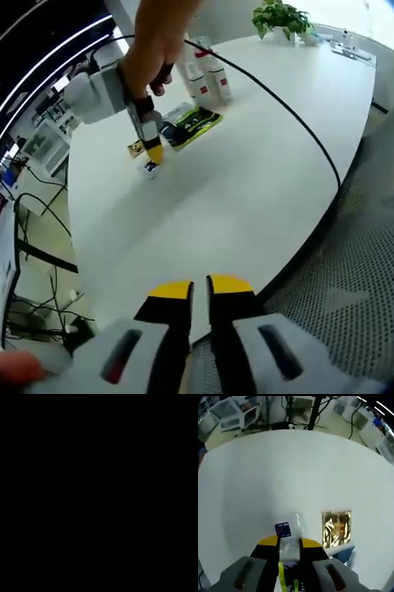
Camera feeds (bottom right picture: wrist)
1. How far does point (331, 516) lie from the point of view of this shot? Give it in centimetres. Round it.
Roughly 13 cm.
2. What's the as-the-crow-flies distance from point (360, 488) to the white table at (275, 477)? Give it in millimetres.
It comes to 186 mm.
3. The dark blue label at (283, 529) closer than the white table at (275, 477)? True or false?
True
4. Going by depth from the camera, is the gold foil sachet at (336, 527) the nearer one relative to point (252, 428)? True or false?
True
